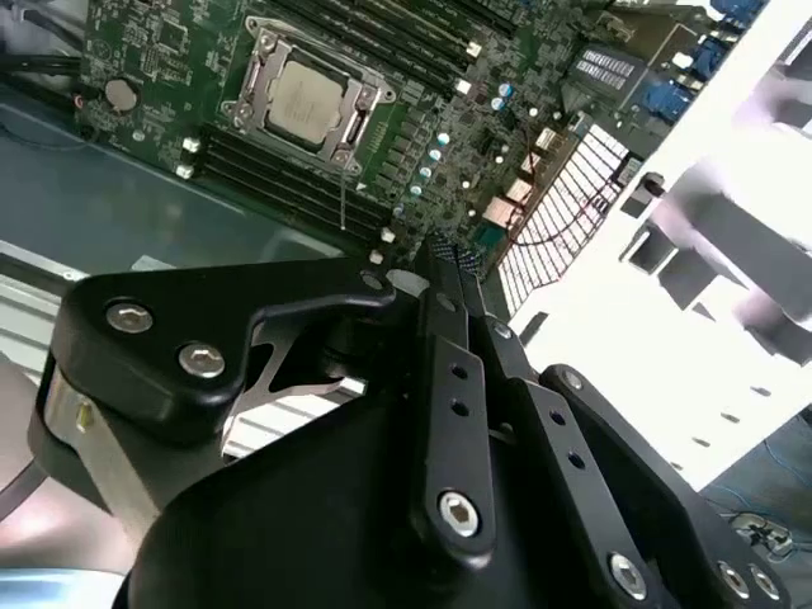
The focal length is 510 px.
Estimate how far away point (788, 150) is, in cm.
33.2
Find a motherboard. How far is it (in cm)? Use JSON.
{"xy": [371, 123], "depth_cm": 33.0}
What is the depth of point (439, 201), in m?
0.357
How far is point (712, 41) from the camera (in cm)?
19.3
